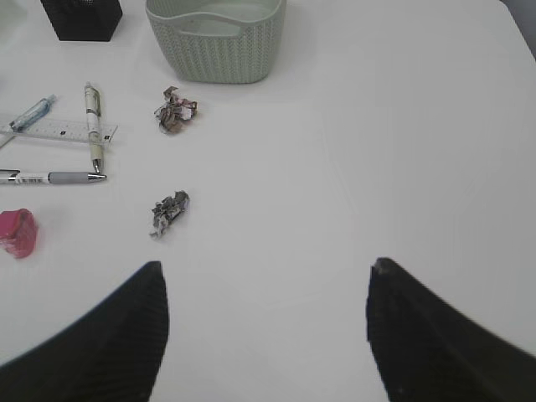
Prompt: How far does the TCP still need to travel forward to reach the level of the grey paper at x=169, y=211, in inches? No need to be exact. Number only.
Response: 10

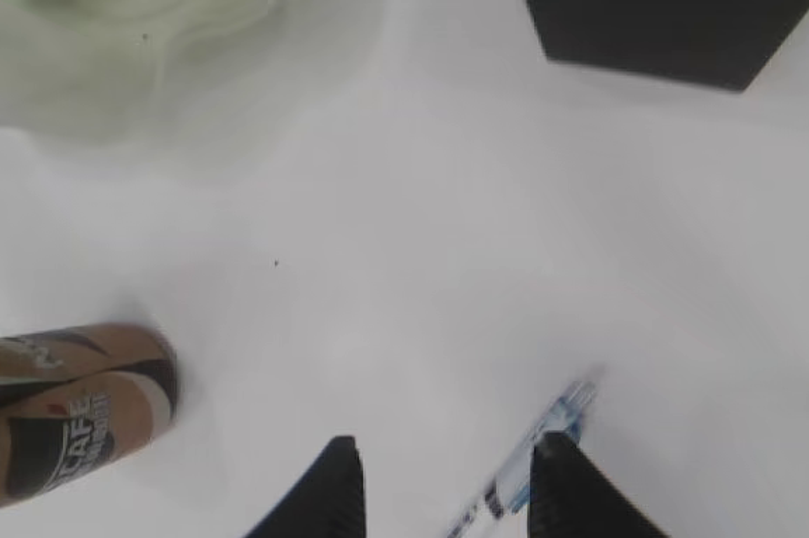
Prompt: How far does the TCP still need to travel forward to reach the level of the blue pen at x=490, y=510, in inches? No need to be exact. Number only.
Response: 4

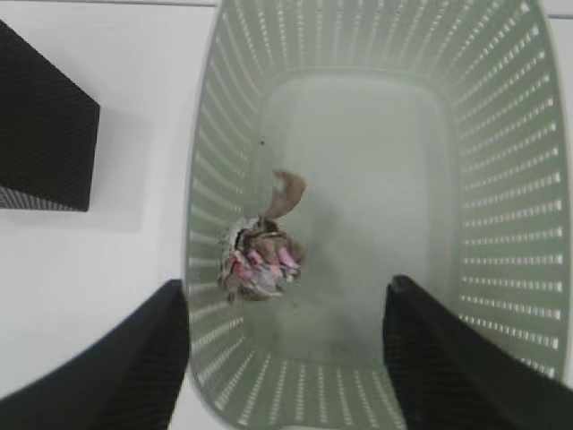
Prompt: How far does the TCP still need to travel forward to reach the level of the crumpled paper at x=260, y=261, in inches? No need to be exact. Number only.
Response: 4

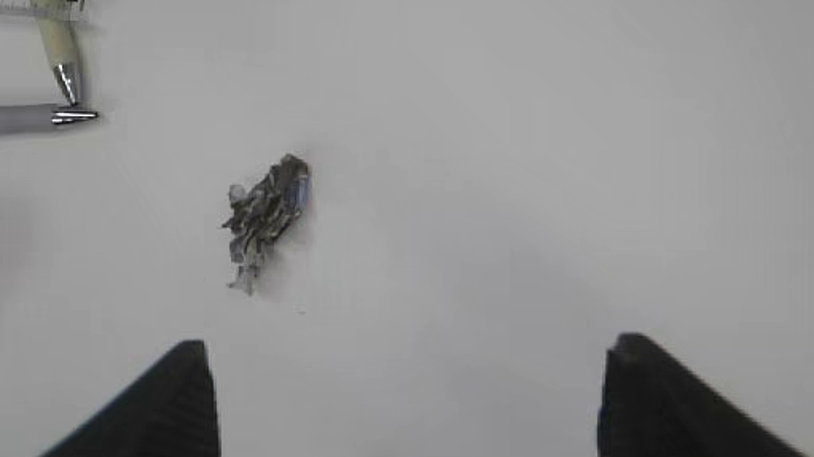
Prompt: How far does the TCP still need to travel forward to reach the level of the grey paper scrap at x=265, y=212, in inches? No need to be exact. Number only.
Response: 7

